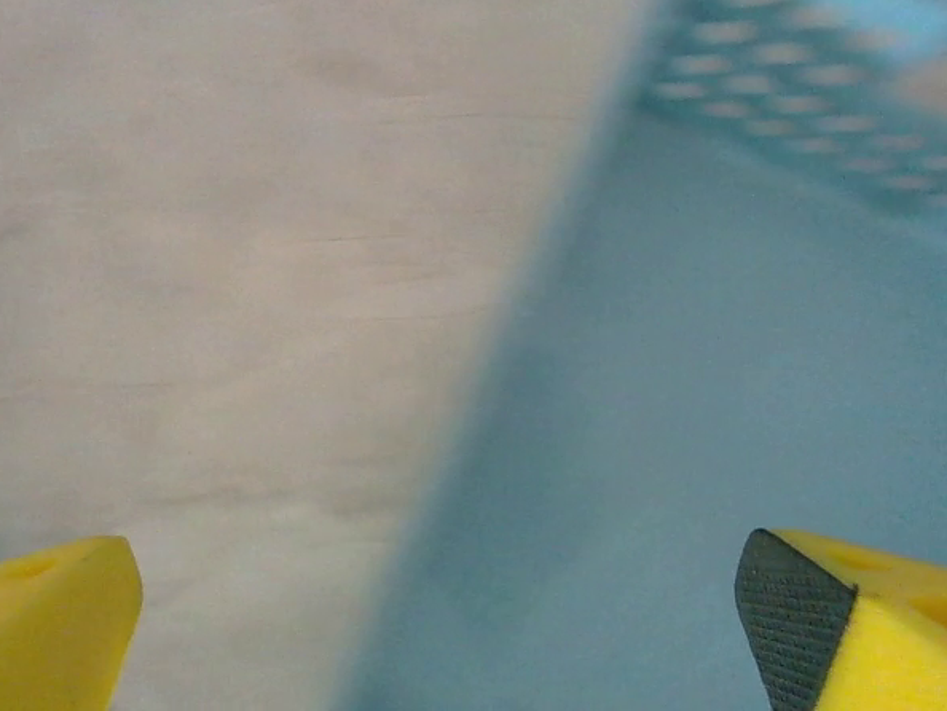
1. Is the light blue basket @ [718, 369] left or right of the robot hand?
right
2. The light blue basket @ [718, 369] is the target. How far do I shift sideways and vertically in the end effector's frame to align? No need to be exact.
0.10 m right, then 0.03 m down
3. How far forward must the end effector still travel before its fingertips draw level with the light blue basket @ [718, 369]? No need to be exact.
about 0.12 m
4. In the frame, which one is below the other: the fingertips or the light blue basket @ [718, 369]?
the fingertips
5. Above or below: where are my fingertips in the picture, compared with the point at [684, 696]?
above
